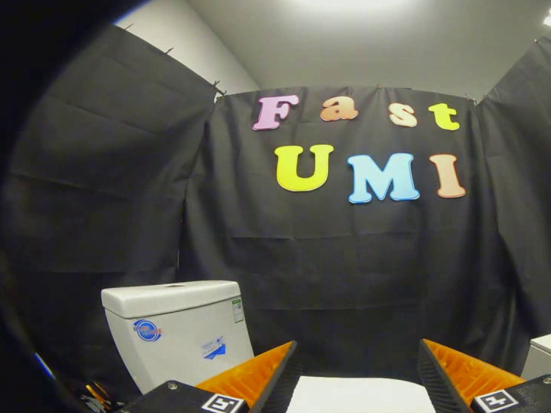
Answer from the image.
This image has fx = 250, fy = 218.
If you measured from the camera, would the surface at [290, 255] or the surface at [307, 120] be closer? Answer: The surface at [290, 255]
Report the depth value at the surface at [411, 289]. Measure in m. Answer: 1.005 metres
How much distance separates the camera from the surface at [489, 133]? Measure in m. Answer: 1.061 metres
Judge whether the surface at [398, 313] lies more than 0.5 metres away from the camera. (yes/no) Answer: Yes
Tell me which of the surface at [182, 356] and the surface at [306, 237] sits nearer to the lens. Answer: The surface at [182, 356]
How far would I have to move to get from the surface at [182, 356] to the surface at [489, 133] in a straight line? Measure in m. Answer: 1.864 metres
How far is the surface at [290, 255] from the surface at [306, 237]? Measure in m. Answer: 0.134 metres
